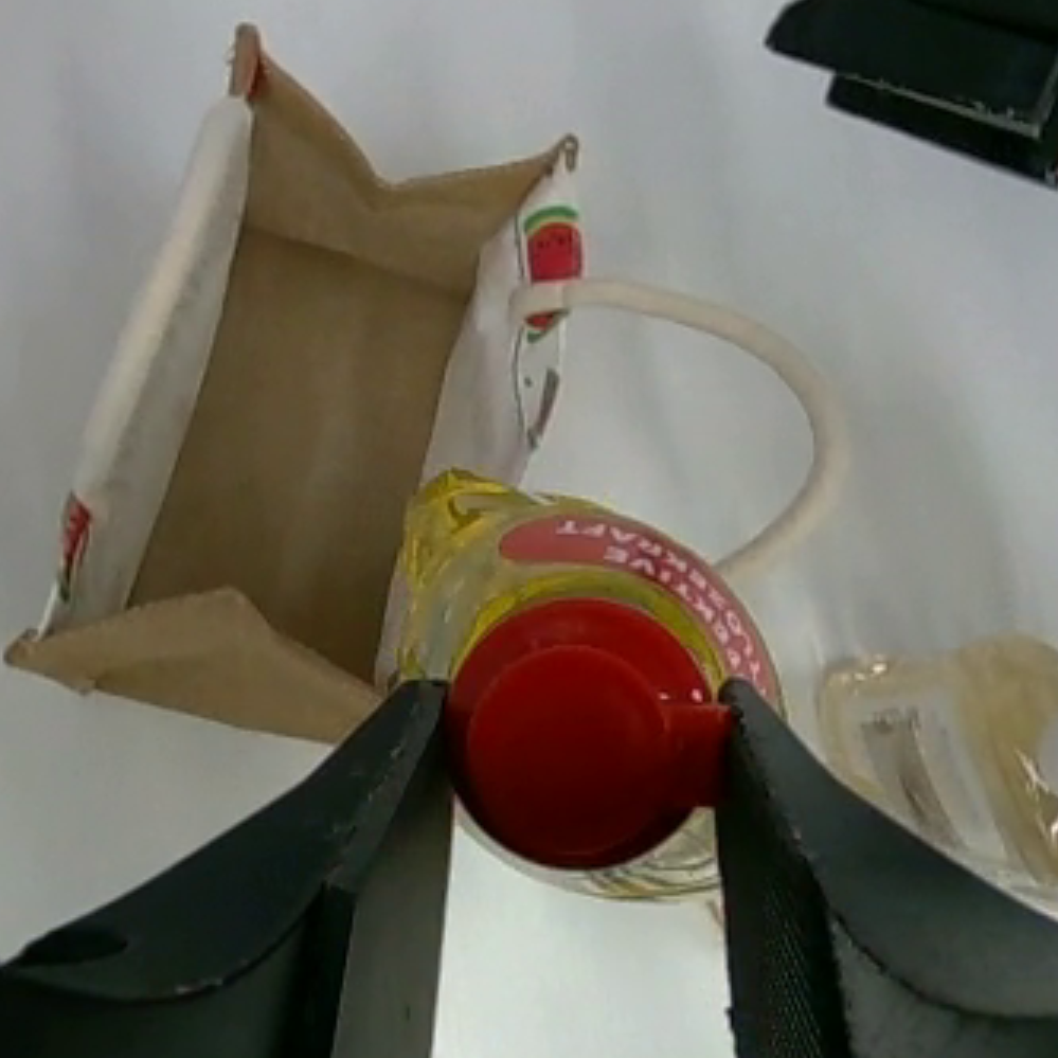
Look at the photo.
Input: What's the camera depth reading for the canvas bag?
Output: About 54.7 cm.
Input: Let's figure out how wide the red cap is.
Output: Looks like 2.8 cm.
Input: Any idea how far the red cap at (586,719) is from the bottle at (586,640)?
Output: 0.9 cm or so.
